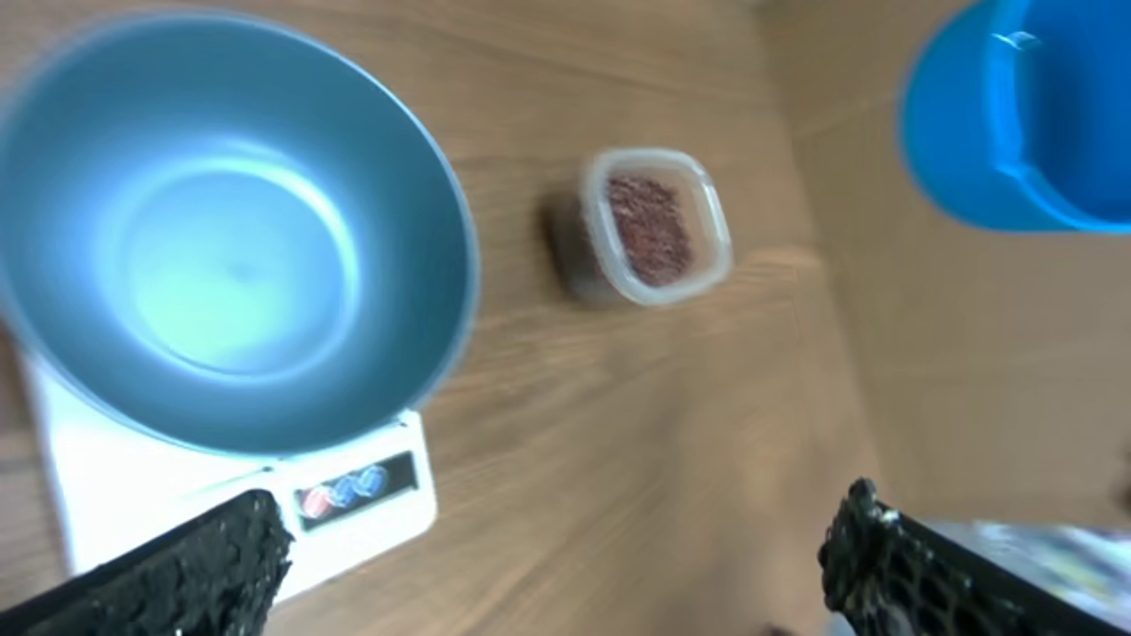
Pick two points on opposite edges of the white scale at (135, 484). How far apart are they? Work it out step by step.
Physical size ≈ 17.1 cm
Edge pixels: (50, 465), (433, 519)
Size in pixels = √((433 − 50)² + (519 − 465)²) = 387 px
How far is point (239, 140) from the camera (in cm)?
26.0
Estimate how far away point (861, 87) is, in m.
0.780
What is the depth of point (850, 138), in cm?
80.2
